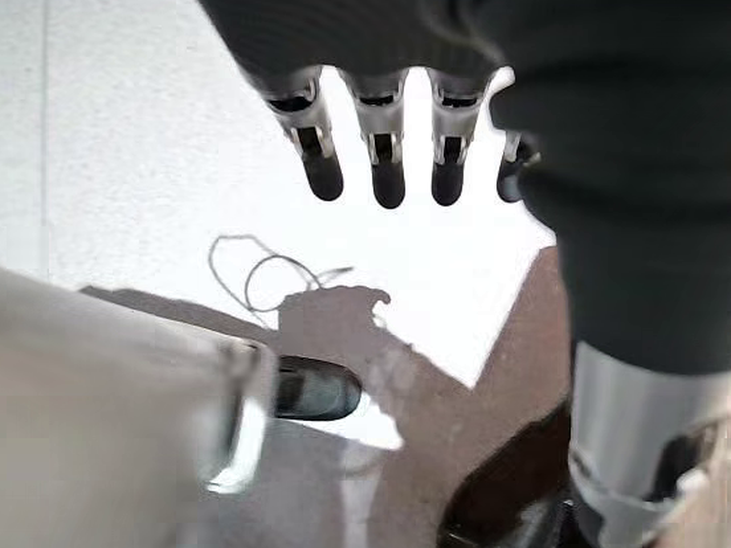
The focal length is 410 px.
depth from camera for pixel column 599, row 395
A rough figure will do. Spell it out.
Answer:
seven centimetres
What depth would a depth sensor at the camera report for pixel column 695, row 234? A rough figure will do. Spell it out.
Answer:
five centimetres
Need depth of pixel column 295, row 401 from the camera. A rough figure will do. Spell it out.
Answer:
forty-seven centimetres
How far into the scene is pixel column 50, row 183, counting from the camera? A rough figure will do. Spell it out.
Answer:
fifty-three centimetres
In this picture, how far from the camera is pixel column 633, row 126? A rough figure will do. Spell it out.
Answer:
five centimetres
Estimate the distance that separates pixel column 50, row 183 and pixel column 295, row 401. A rough figure will do. Spell it out.
Answer:
thirty-nine centimetres
